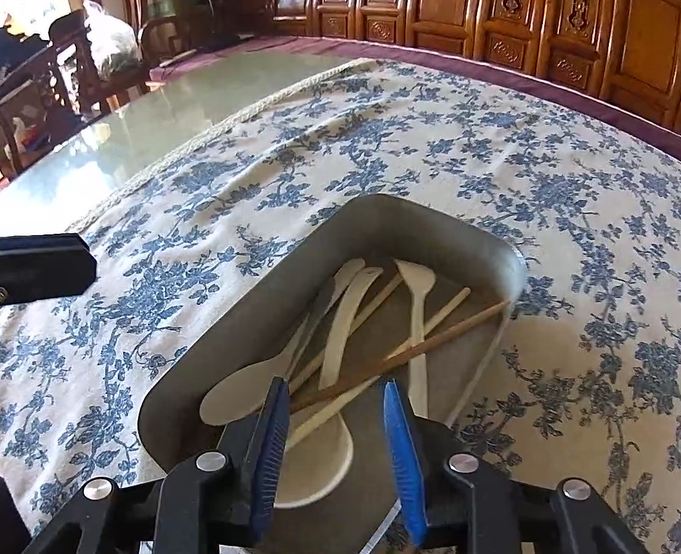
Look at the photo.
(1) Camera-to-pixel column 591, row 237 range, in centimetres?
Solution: Seen from the camera, pixel column 591, row 237 lies at a depth of 28.1 centimeters.
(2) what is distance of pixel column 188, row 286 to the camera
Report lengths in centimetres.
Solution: Relative to the camera, pixel column 188, row 286 sits at a depth of 27.8 centimeters.
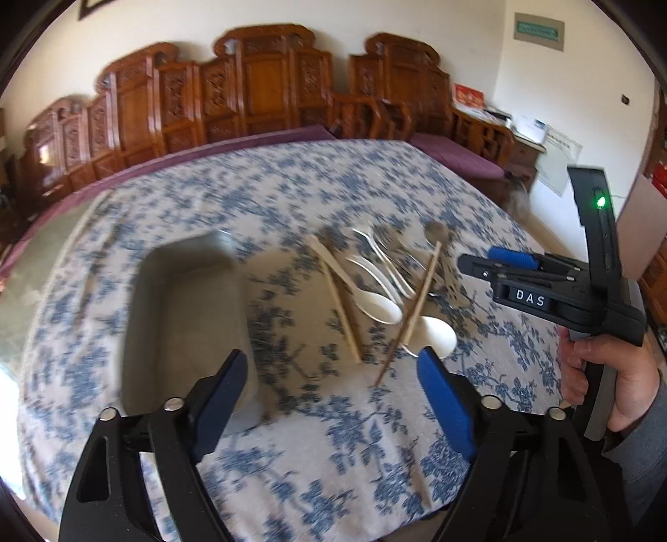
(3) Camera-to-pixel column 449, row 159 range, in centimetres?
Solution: Seen from the camera, pixel column 449, row 159 lies at a depth of 93.1 centimeters.
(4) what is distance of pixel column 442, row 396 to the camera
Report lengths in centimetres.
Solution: Relative to the camera, pixel column 442, row 396 sits at a depth of 8.7 centimeters.
